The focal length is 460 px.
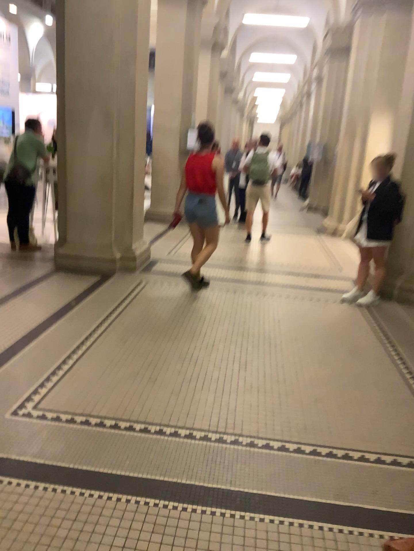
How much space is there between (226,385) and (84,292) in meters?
2.09

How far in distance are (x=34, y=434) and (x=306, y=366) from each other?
6.12ft

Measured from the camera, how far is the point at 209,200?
15.1 ft

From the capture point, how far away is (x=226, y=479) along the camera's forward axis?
7.00 feet

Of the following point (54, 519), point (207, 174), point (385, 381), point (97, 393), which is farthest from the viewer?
point (207, 174)

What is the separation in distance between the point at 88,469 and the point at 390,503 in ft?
4.47

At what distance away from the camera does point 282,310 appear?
4.49 m

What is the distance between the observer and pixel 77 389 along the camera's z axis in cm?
276

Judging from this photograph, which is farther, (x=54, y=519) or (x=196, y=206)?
(x=196, y=206)

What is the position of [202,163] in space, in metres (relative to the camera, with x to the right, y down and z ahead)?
(-0.03, -1.04, 4.52)

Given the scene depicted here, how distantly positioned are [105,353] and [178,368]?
0.55 meters

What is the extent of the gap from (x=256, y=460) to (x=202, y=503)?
0.43m

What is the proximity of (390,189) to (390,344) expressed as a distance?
1.57m

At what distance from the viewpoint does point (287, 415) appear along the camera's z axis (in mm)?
2660

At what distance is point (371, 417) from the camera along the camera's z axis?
2.71m

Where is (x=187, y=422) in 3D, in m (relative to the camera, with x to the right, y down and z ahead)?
(-0.10, 0.84, 2.53)

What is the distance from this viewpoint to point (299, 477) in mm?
2174

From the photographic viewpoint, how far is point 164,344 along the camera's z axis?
3516 millimetres

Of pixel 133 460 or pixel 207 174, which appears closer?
pixel 133 460

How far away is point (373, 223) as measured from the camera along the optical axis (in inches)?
180

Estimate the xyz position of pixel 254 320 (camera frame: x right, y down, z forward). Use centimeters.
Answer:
(43, 46, 415)

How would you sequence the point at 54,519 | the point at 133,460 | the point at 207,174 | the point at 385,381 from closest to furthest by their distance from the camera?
1. the point at 54,519
2. the point at 133,460
3. the point at 385,381
4. the point at 207,174

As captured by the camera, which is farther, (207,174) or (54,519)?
(207,174)
